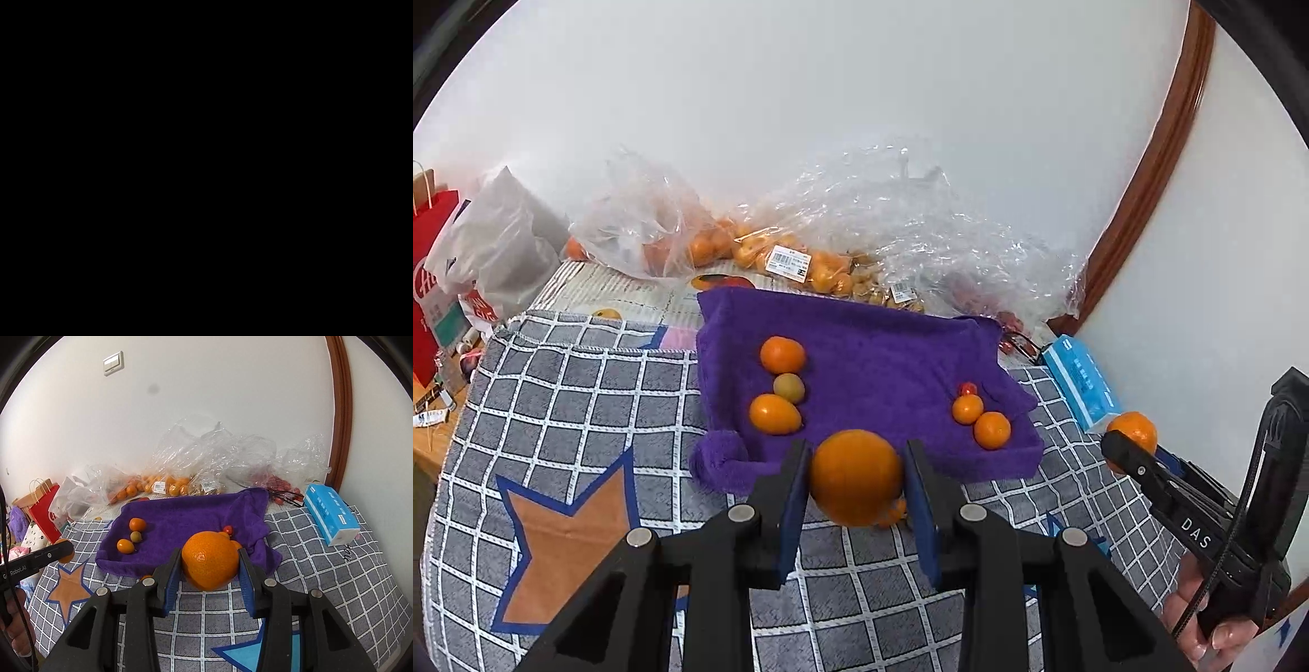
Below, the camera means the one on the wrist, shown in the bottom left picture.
* **the tissue pack at 331,515 depth (from camera):** 10.2 inches
* **the larger orange at 209,561 depth (from camera):** 3.7 inches
* **lens-to-surface at 344,511 distance:** 10.1 inches
* **estimated 3D distance, the tissue pack at 331,515 to the surface at 120,560:** 18.0 inches
* **depth separation the surface at 203,565 to the surface at 186,630:** 3.7 inches
